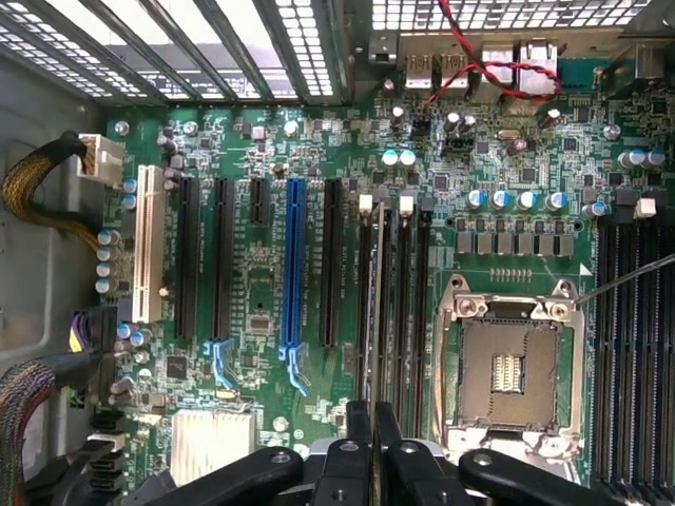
Query: What's the as-the-crow-flies distance from point (232, 79) to the open processor socket at (512, 369)?
Result: 0.208m.
Query: What's the as-the-crow-flies distance from the ram at (372, 306) to point (509, 234)?
Result: 0.081m.
Query: What's the as-the-crow-flies distance from point (301, 67) to point (132, 213)?
Result: 0.127m.
Query: What's the as-the-crow-flies distance from point (656, 431) to point (450, 373)?
Result: 0.107m.
Query: What's the camera's distance to the ram at (372, 306)?
Result: 0.223m.
Query: Give me the range from the camera to the open processor socket at (512, 369).
Result: 0.220m.
Query: Could you check if point (232, 79) is closer to the camera than 0.1m?
Result: Nope.
Query: Which sits closer to the camera, point (450, 373) or point (301, 67), in this frame?
Result: Point (301, 67).
